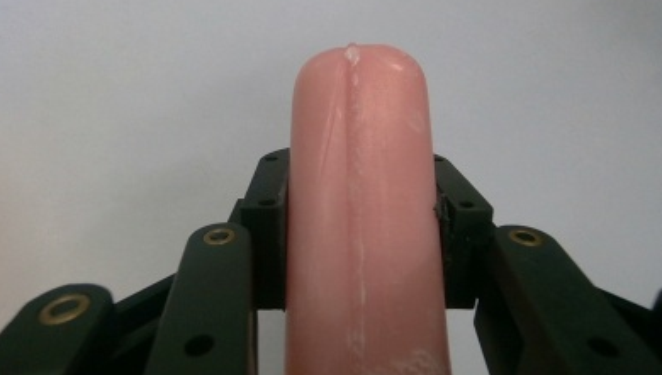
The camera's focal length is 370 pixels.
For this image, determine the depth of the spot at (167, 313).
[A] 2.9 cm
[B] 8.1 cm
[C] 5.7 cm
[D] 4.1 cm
C
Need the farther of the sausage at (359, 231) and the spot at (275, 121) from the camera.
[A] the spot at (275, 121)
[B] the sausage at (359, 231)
A
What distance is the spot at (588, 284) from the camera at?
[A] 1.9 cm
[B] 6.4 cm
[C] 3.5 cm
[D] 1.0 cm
B
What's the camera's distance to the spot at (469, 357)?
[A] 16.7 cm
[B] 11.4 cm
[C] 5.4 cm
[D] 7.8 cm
A
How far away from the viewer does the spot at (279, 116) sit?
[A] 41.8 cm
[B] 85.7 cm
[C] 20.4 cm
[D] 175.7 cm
C
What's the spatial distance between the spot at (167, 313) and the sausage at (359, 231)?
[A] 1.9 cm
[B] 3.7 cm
B
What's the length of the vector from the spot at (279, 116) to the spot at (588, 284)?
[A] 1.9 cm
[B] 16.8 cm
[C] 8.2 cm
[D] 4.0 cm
B
